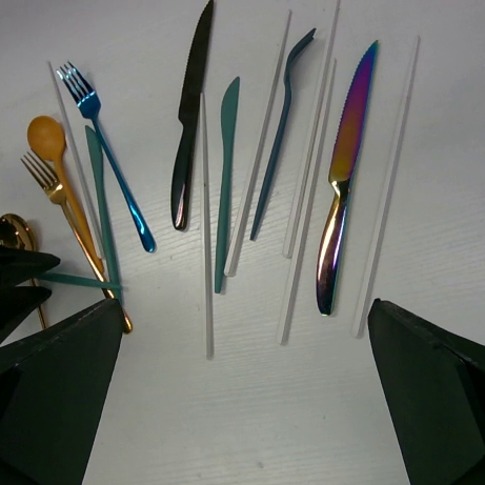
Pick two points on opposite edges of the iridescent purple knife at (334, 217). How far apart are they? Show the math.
Actual size ≈ 19.9 cm
Edge pixels: (319, 310), (362, 57)
Size in the image = sqrt((362 - 319)^2 + (310 - 57)^2) = 257 px
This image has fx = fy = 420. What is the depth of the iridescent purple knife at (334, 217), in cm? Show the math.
Depth = focal length * actual size / size in the image = 420 * 19.9 / 257 = 32.5 cm
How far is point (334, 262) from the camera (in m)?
0.310
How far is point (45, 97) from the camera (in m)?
0.437
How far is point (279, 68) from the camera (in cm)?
34.8
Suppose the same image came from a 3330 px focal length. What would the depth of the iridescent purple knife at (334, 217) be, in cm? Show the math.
Depth = focal length * actual size / size in the image = 3330 * 19.9 / 257 = 257.8 cm
